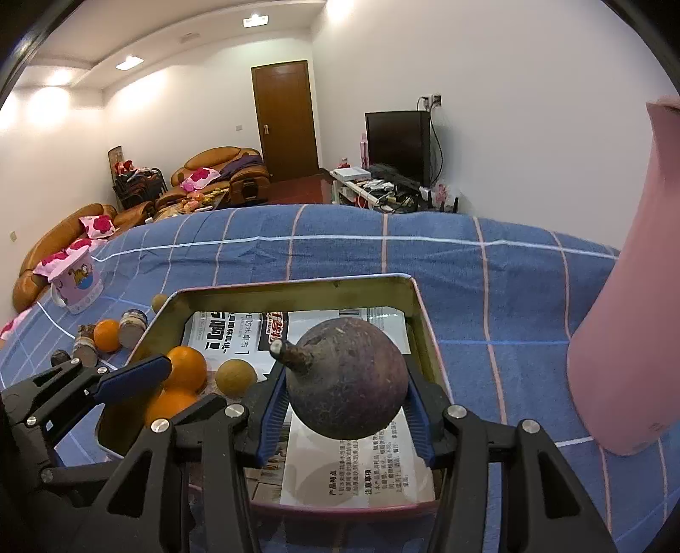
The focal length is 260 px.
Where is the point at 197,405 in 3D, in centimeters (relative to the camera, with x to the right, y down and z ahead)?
(-6.9, 5.3, 10.2)

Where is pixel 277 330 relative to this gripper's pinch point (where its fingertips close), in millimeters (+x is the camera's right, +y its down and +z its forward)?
(-54, -6, 78)

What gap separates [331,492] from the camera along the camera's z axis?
0.11 meters

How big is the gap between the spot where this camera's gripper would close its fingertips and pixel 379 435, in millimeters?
51

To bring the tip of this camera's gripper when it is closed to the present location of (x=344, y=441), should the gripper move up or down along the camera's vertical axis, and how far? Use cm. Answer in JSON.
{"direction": "down", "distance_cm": 5.0}

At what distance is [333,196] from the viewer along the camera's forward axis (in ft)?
8.05

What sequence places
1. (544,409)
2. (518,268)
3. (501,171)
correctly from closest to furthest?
(544,409) → (518,268) → (501,171)

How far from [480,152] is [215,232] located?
1255mm

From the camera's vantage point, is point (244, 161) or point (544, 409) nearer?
point (544, 409)

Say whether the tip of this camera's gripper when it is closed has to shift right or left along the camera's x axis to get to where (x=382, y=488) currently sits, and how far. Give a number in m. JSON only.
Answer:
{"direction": "right", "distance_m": 0.020}

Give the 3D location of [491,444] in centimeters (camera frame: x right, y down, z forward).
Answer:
(4.6, 4.7, 6.2)

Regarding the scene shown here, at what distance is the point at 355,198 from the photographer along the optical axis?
72.96 inches

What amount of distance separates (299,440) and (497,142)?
1.29 m

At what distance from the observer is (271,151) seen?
366.4 cm

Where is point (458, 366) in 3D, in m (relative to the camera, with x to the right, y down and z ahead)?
(0.084, 0.054, 0.171)

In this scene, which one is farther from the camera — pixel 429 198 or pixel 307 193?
pixel 307 193

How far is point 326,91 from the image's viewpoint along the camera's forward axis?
2848 mm

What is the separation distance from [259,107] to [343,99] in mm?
1652

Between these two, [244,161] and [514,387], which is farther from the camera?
[244,161]

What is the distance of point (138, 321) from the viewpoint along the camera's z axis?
202 millimetres

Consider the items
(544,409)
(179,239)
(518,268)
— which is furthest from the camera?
(179,239)

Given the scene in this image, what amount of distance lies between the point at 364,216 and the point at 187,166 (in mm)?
4004

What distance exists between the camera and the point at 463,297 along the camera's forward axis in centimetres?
20.2

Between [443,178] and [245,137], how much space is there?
341.4 cm

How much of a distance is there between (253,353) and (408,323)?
12.5 centimetres

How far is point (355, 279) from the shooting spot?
0.626 ft

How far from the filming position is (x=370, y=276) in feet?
0.62
